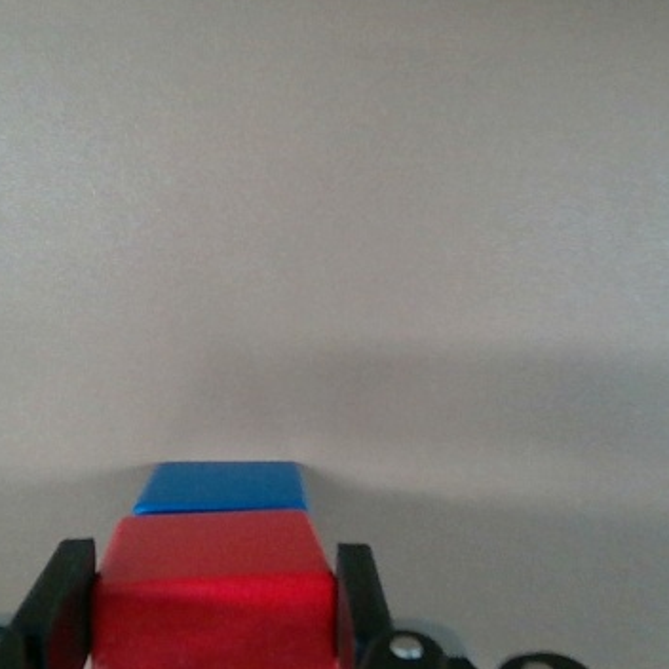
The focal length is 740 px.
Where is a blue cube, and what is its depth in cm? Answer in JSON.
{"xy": [221, 487], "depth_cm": 22.2}
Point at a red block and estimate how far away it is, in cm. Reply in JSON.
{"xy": [217, 656], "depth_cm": 14.8}
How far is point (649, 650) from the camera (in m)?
0.250
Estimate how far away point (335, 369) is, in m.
0.244
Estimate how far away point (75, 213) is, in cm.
24.0
